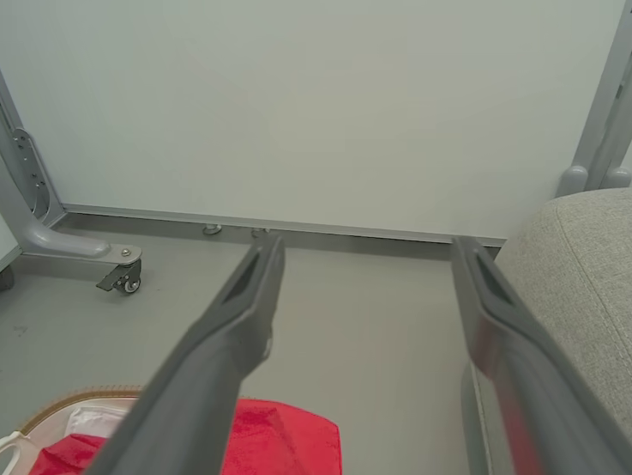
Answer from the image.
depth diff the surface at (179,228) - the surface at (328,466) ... 577 millimeters.
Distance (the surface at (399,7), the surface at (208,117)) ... 350 millimeters.
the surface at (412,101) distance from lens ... 627 millimeters.
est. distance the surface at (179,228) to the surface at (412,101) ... 574 millimeters.
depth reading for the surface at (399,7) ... 552 millimeters.
